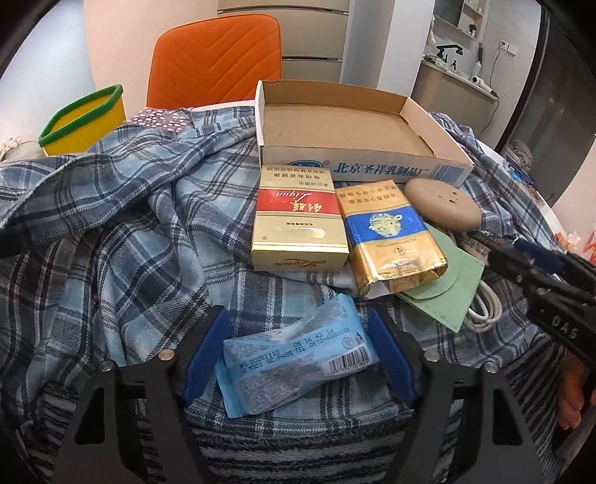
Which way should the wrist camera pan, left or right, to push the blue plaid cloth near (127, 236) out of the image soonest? right
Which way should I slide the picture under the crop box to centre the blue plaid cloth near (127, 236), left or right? right
